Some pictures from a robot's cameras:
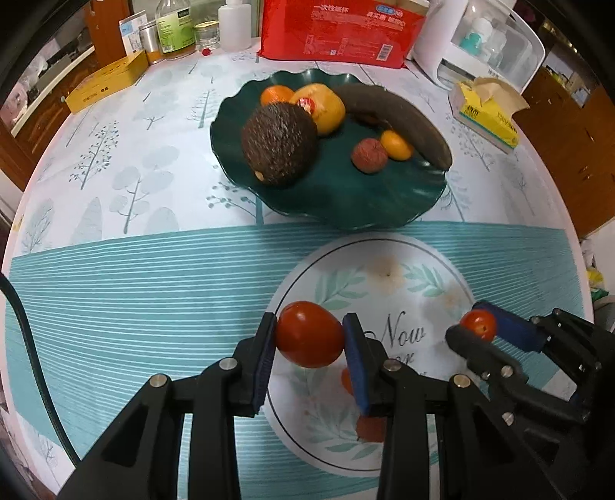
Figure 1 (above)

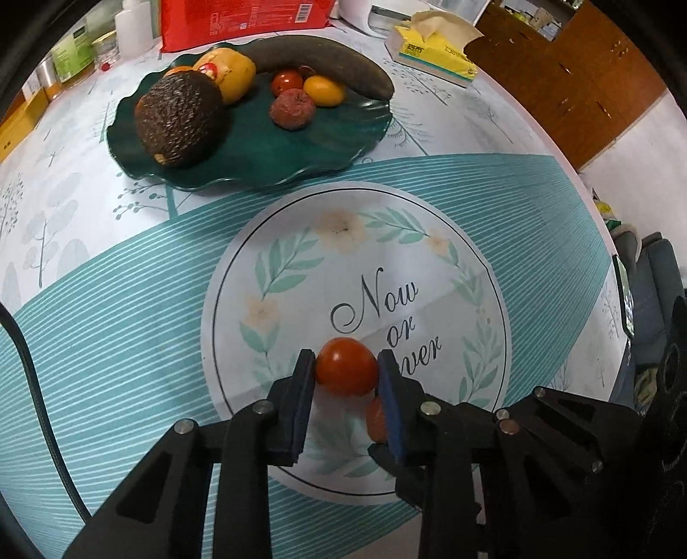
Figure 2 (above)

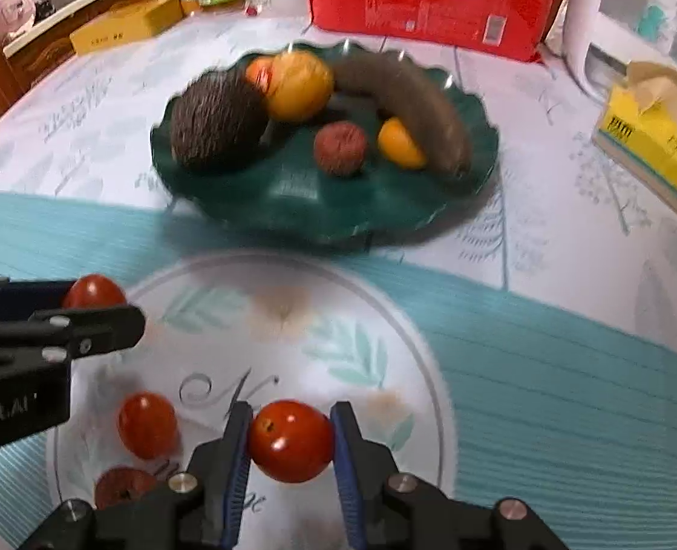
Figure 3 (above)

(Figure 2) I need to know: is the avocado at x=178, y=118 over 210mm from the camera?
no
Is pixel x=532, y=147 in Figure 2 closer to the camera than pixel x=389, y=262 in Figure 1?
no
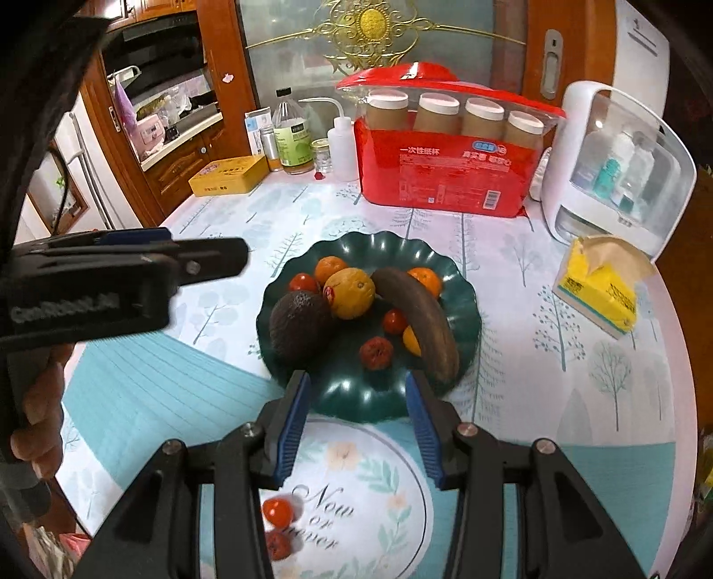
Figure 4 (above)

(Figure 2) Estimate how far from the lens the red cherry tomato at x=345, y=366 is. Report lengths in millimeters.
112
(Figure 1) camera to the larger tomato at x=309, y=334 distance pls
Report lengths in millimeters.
108
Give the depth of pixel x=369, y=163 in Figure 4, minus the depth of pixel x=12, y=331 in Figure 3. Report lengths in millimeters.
300
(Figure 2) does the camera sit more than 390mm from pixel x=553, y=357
no
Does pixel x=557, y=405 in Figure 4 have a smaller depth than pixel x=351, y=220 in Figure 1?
no
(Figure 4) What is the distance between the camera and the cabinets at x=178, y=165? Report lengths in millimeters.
1086
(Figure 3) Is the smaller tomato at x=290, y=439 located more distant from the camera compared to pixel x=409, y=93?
no
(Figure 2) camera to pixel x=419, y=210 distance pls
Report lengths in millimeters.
182
